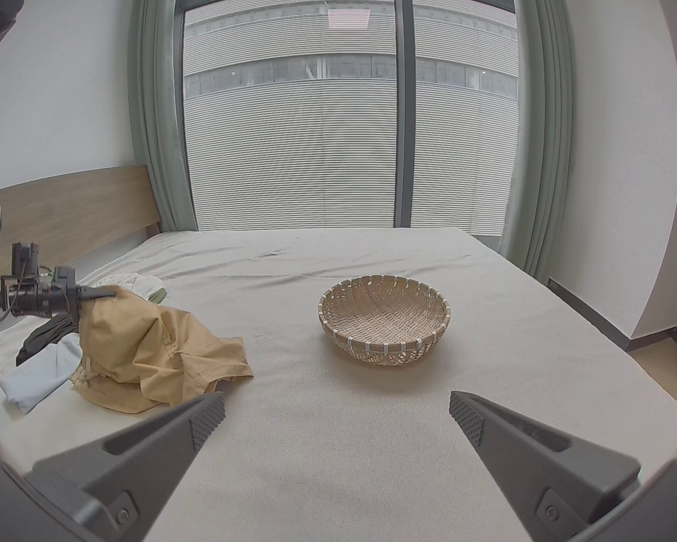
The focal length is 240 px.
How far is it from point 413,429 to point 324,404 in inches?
5.57

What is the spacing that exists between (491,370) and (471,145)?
1.35 metres

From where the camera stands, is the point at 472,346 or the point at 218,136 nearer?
the point at 472,346

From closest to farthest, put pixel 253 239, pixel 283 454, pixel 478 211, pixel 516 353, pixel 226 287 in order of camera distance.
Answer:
1. pixel 283 454
2. pixel 516 353
3. pixel 226 287
4. pixel 253 239
5. pixel 478 211

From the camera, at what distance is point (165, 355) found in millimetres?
383

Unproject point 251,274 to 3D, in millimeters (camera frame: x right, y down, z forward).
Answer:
(-303, 10, 828)

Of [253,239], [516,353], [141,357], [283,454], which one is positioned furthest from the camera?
[253,239]

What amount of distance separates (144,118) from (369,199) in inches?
60.18

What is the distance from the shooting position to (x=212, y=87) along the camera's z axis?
1.21m

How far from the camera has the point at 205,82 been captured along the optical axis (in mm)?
1199

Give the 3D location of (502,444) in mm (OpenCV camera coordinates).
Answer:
(52, 55, 58)

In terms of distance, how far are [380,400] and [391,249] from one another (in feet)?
2.47

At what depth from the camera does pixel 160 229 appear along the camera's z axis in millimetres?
1433

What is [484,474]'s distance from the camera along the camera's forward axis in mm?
229

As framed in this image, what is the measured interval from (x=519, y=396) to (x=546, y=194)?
4.718 feet

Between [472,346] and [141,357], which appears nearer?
[141,357]

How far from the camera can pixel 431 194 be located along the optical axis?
4.507 feet

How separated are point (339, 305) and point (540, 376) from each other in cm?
45.6

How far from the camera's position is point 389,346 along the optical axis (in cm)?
38.1

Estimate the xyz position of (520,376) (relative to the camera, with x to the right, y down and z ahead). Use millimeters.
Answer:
(343, 197, 374)

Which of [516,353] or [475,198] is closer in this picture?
[516,353]

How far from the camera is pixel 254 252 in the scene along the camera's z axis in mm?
1035

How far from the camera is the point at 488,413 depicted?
6.9 cm
